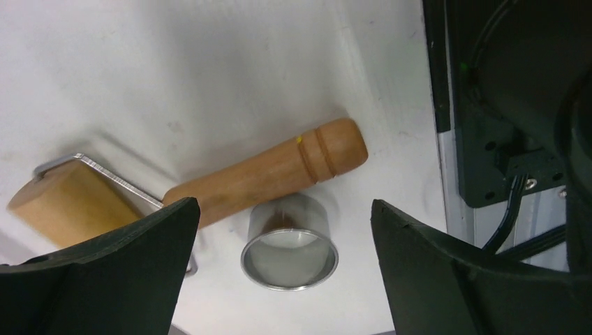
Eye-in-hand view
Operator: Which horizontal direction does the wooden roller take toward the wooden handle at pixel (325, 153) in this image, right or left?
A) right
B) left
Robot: A
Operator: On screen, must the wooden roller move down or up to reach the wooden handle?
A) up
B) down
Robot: A
